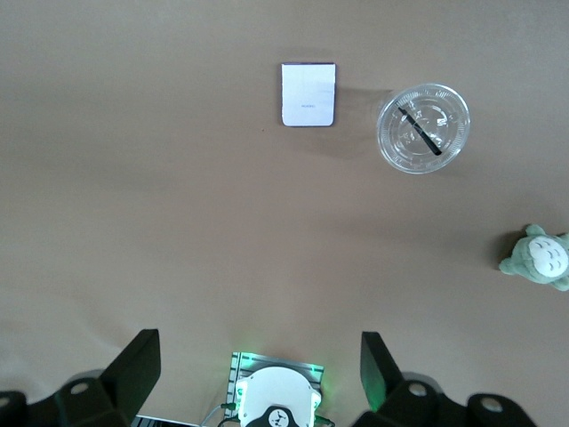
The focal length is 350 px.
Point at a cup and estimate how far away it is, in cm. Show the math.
Pixel: (424, 127)
Edge pixels: (377, 135), (469, 123)
Apparent size = √((469 − 377)² + (135 − 123)²) = 93 px
Real size ≈ 9.9 cm
Depth = focal length × real size / apparent size = 350 × 9.9 / 93 = 37.3 cm
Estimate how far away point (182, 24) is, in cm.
47.2
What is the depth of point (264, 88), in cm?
50.1
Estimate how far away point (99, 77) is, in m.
0.508
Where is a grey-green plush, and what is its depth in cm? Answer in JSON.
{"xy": [538, 258], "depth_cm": 51.6}
